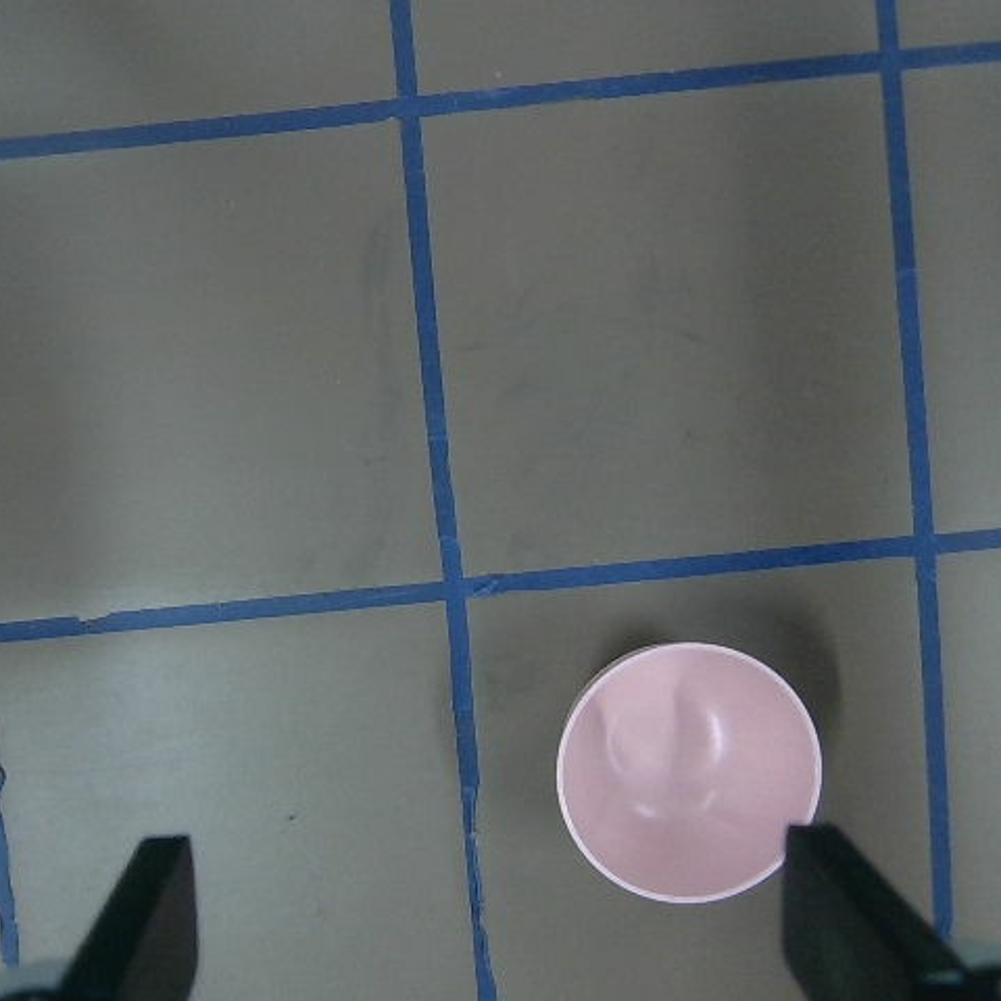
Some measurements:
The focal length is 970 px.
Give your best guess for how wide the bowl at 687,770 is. I'd put it at 11.7 centimeters.
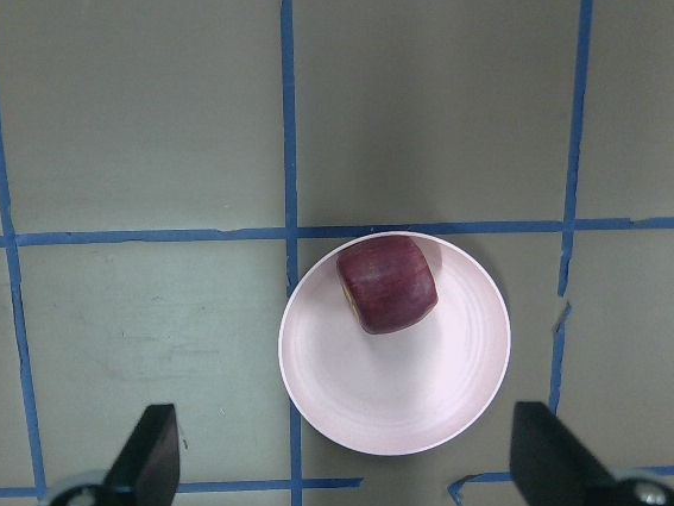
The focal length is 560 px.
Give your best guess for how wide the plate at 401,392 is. I'd put it at 19.7 centimeters.
